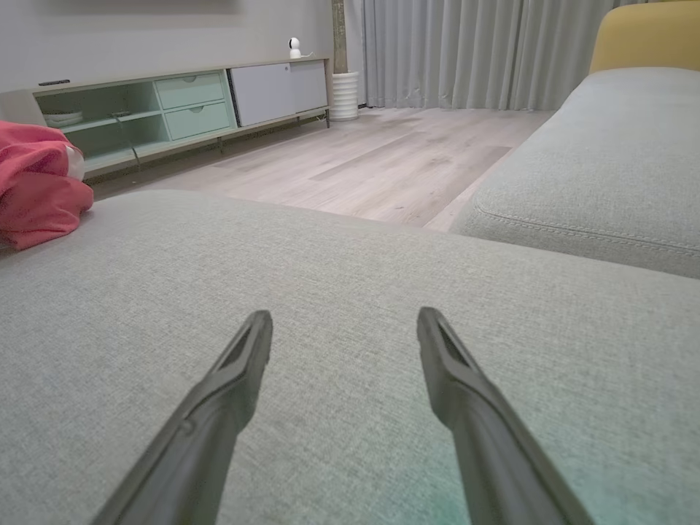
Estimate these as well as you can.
Q: Figure out whether the surface at 359,71 or the surface at 513,131 is nearer the camera. Reply in plain English.
A: Looking at the surface at 513,131 and the surface at 359,71, the camera sits closer to the surface at 513,131.
Q: Figure out whether the surface at 556,284 or the surface at 456,56 is nearer the camera. Reply in plain English.
A: Looking at the surface at 456,56 and the surface at 556,284, the camera sits closer to the surface at 556,284.
Q: Figure out whether the surface at 35,69 or the surface at 421,103 is nearer the camera. Reply in plain English.
A: Looking at the surface at 421,103 and the surface at 35,69, the camera sits closer to the surface at 35,69.
